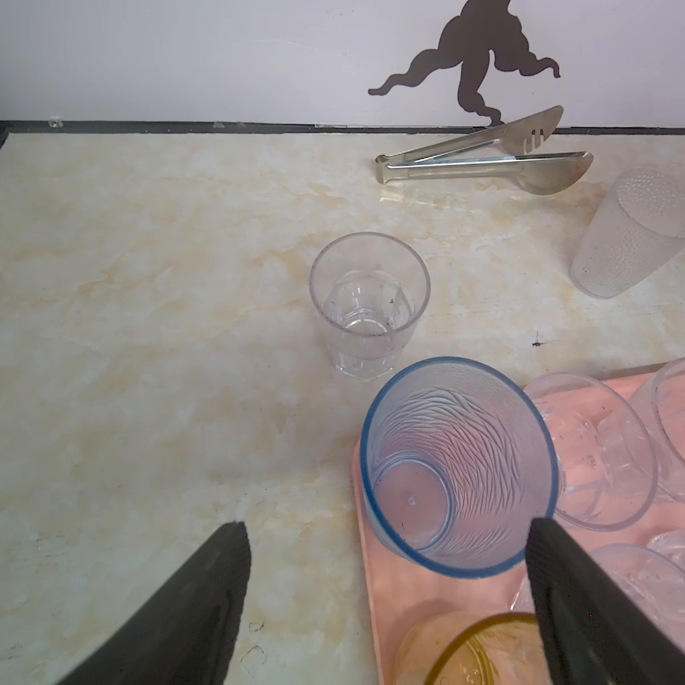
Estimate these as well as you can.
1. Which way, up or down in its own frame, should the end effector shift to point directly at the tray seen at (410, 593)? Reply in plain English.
It's down.
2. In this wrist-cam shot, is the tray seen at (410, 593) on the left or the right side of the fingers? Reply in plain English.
Right, no doubt.
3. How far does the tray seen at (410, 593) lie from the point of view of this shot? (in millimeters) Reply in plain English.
Somewhere near 251 mm.
